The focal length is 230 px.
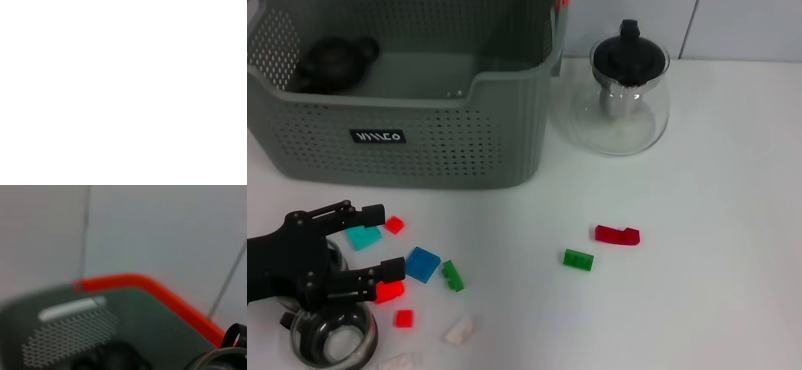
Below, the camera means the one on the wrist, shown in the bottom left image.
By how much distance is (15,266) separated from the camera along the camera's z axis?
1.866 feet

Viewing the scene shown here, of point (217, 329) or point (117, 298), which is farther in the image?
point (117, 298)

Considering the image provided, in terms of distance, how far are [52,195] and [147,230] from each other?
0.782 ft

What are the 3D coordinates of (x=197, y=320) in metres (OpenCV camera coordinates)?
(0.109, 0.065, 0.361)

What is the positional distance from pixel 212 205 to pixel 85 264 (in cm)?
43.2

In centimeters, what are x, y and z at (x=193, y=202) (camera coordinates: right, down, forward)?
(10.0, -11.3, 35.0)

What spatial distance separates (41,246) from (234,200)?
0.441m

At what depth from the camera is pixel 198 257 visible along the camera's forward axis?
358 millimetres

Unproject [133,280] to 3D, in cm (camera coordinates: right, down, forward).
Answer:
(1.5, 0.4, 43.3)

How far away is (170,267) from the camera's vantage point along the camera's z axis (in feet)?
1.341

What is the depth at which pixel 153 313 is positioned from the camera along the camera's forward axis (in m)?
0.429

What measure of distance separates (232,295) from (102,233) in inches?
13.67

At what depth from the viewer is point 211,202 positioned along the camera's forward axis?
0.327 meters

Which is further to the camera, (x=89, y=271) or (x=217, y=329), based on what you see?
(x=89, y=271)

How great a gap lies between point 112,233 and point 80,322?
0.738ft

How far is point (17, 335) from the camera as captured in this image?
1.119 feet

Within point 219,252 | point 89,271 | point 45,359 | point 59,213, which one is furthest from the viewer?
point 89,271

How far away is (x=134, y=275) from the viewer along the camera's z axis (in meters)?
0.443

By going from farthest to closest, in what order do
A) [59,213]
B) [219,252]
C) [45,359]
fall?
[59,213] → [45,359] → [219,252]

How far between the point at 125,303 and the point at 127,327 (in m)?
0.066

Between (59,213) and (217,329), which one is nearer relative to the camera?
(217,329)

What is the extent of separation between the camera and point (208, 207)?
0.331m

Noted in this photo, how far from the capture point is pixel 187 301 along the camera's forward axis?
0.388 meters
